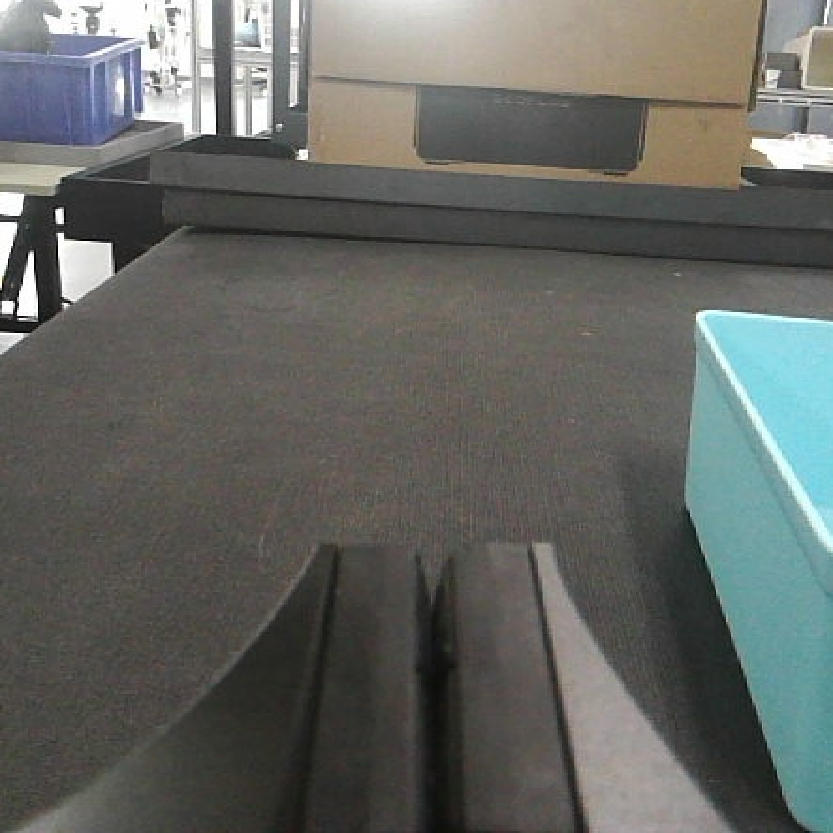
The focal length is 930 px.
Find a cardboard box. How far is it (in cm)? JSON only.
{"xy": [536, 68], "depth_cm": 98.3}
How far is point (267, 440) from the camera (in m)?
0.53
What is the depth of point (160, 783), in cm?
7.0
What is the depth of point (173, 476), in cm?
48.8
